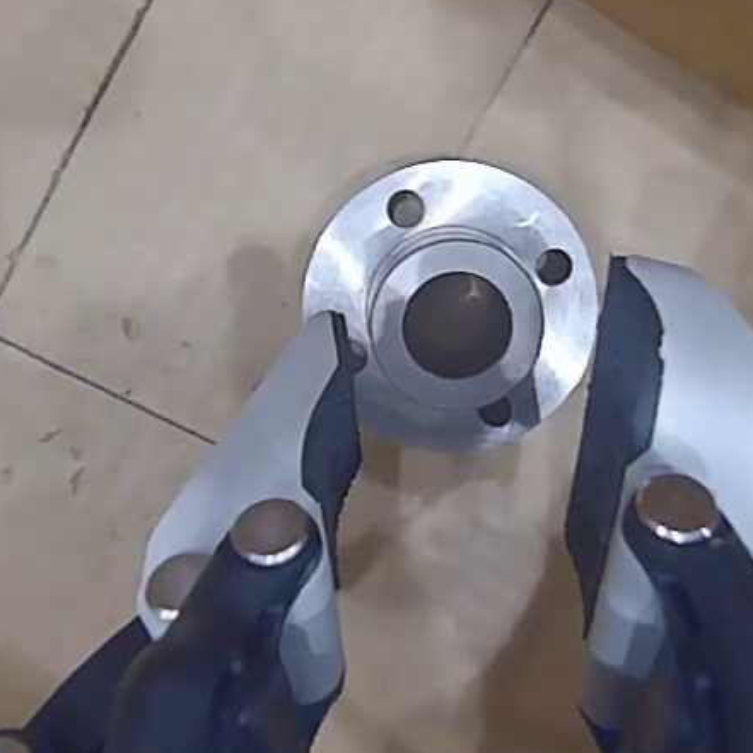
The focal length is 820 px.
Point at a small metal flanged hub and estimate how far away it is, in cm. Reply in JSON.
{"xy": [456, 279], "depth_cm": 14.8}
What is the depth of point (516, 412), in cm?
15.6
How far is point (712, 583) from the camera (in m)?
0.080
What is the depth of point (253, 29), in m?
0.149
